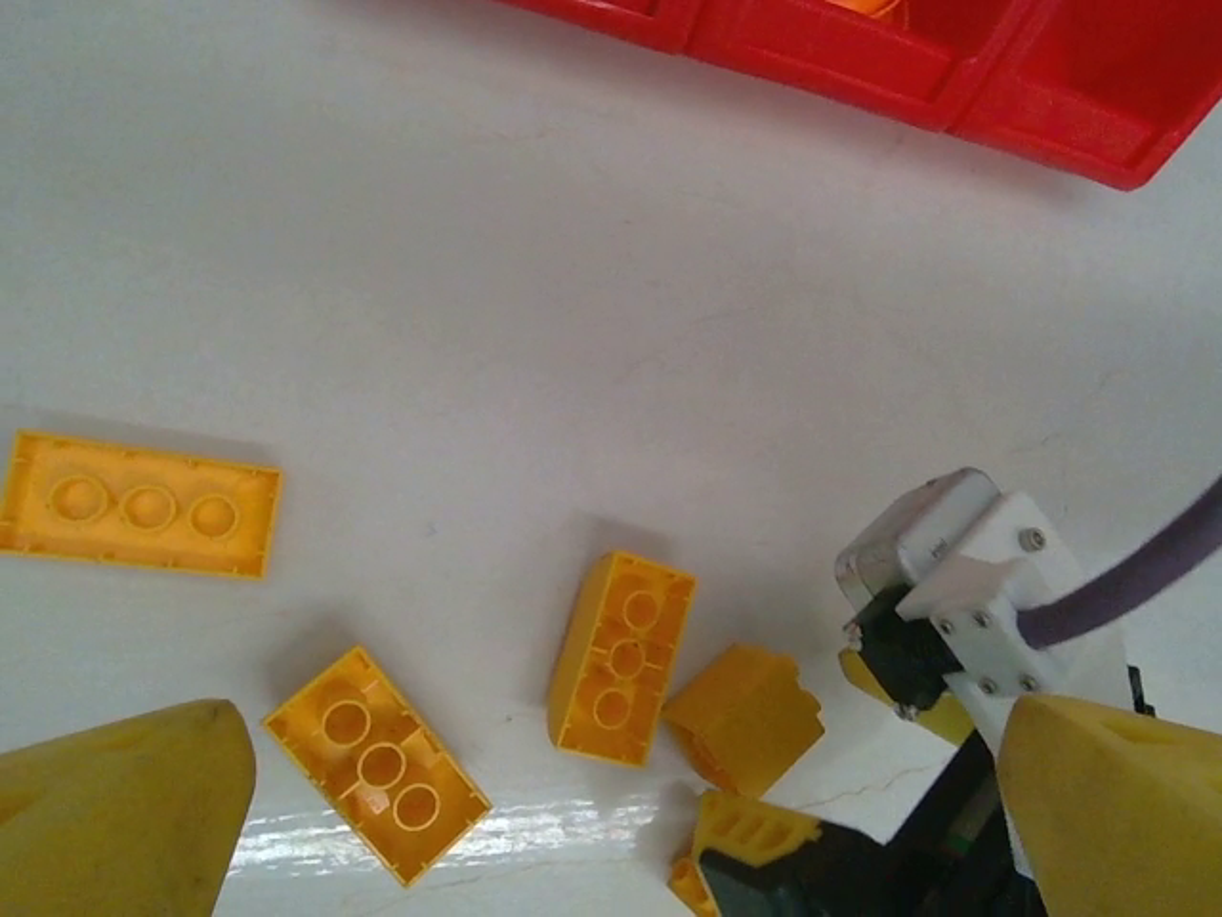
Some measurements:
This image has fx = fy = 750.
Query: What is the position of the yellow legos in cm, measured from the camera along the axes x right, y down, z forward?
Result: (0.3, 6.3, 24.0)
